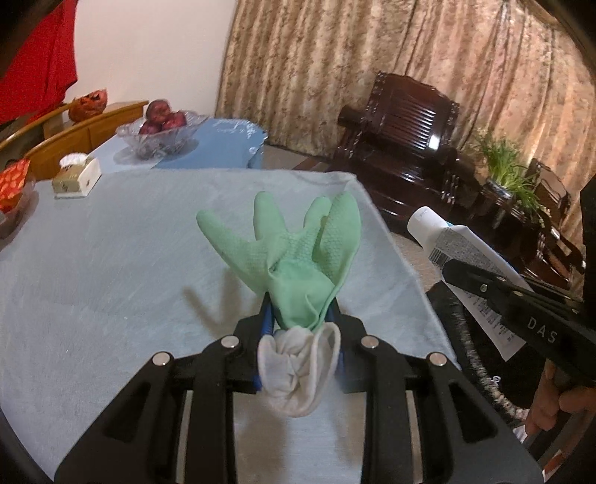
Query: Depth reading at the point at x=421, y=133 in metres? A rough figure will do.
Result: It's 1.43 m away.
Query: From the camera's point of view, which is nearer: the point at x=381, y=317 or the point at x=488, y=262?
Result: The point at x=488, y=262 is in front.
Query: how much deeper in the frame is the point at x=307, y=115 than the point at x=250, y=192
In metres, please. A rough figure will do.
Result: Looks like 1.52 m.
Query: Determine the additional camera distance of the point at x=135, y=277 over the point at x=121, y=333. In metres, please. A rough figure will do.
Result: 0.06 m, approximately.
